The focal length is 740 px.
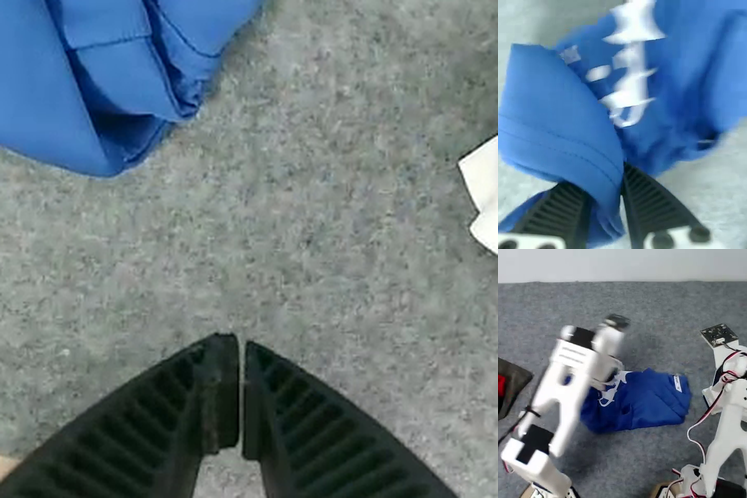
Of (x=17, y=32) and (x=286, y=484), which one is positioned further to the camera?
(x=17, y=32)

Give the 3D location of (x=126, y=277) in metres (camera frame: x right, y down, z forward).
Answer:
(-0.039, 0.009, 0.240)

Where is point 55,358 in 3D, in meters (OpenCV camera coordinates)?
(-0.063, 0.036, 0.248)

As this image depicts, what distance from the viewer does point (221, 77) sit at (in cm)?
21.9

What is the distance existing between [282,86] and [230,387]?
0.121 m

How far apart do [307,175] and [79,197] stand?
7.0 centimetres

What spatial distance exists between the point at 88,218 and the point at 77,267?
17 millimetres

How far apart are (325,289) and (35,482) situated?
15.7 centimetres

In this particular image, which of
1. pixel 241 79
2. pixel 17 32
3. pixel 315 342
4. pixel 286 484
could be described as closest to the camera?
pixel 286 484

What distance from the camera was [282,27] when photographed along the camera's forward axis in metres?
0.215

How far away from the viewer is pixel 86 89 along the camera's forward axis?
20.8cm

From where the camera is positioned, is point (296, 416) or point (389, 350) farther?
point (389, 350)

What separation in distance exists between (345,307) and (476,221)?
0.053 metres

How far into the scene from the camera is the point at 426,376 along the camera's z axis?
25.4cm

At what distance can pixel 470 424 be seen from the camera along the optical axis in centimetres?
26.1

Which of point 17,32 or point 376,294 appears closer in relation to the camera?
point 17,32

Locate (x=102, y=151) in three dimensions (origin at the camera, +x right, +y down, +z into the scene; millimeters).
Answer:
(-41, -28, 211)

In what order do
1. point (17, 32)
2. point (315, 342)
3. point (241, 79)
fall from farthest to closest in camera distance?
point (315, 342) > point (241, 79) > point (17, 32)

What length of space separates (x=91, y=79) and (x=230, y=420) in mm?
117

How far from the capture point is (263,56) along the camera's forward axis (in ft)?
0.714

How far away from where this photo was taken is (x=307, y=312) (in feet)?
0.804

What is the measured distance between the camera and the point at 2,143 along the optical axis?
206 mm

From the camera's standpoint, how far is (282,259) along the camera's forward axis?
0.783 feet
